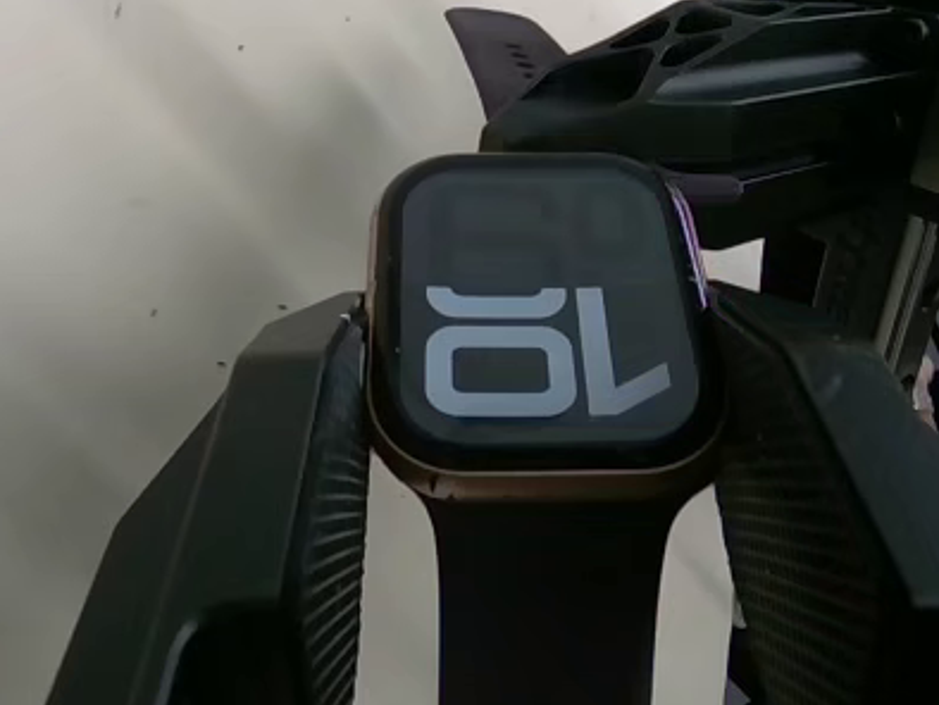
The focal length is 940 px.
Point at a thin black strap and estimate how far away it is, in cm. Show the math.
Pixel: (546, 587)
Edges: (442, 652), (651, 652)
Size in the image = 651 - 442 = 209 px
True size: about 2.1 cm
Depth = focal length * true size / size in the image = 940 * 2.1 / 209 = 9.4 cm
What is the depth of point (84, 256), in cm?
14.1
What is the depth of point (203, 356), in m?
0.150
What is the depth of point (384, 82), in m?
0.224
